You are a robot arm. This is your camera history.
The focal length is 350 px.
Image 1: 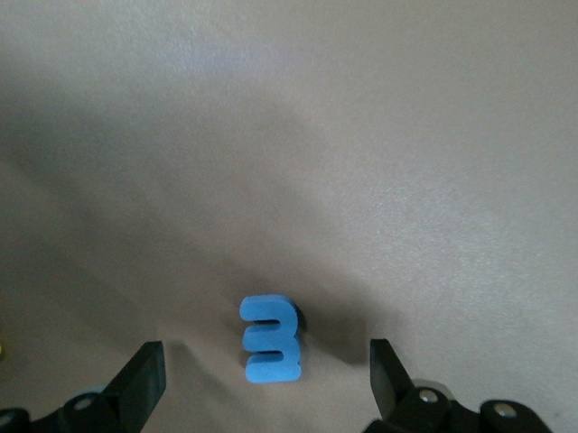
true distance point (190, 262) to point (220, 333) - 3 centimeters
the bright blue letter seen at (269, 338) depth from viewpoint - 15 centimeters
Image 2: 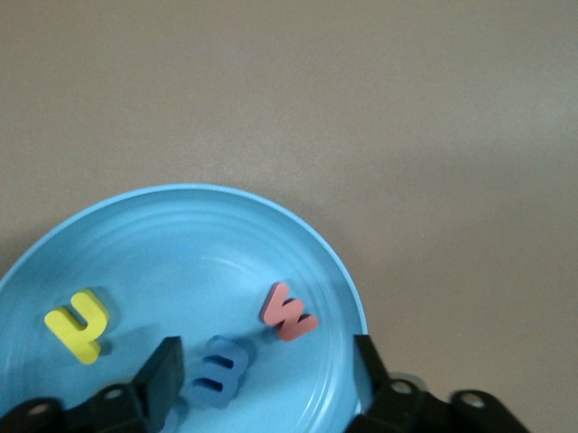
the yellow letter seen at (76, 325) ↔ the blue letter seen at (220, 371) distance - 8 centimeters
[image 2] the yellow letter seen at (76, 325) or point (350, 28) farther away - Point (350, 28)
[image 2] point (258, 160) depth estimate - 21 centimeters
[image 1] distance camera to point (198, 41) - 14 centimeters
